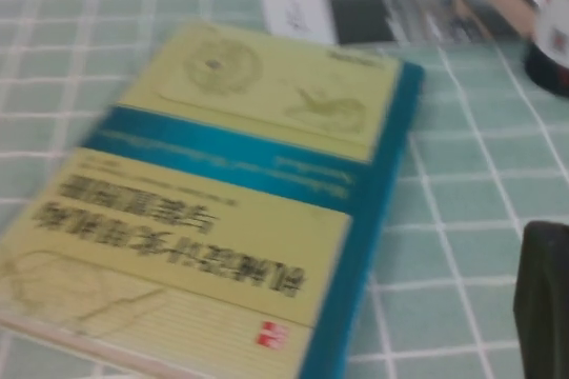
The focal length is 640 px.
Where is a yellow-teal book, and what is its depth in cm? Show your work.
Location: (226, 191)
Opposite edges: (67, 158), (374, 244)
Apparent size = √((374 - 67)² + (244 - 158)²) = 319 px
Physical size ≈ 20.5 cm
Distance = focal length × physical size / apparent size = 640 × 20.5 / 319 = 41.1 cm
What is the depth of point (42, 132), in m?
0.47
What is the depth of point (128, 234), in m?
0.37
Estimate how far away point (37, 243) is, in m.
0.36
